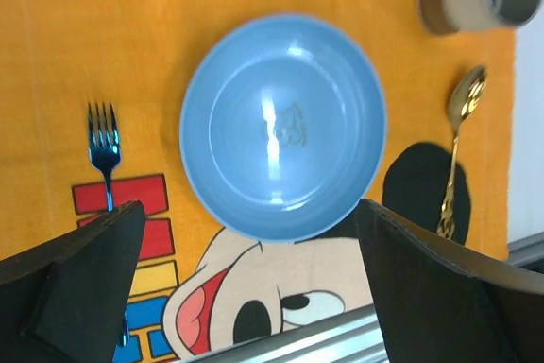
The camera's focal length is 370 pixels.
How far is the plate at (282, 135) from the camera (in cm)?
32.7
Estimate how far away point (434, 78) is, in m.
0.40
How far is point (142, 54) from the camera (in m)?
0.30
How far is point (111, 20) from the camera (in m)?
0.29
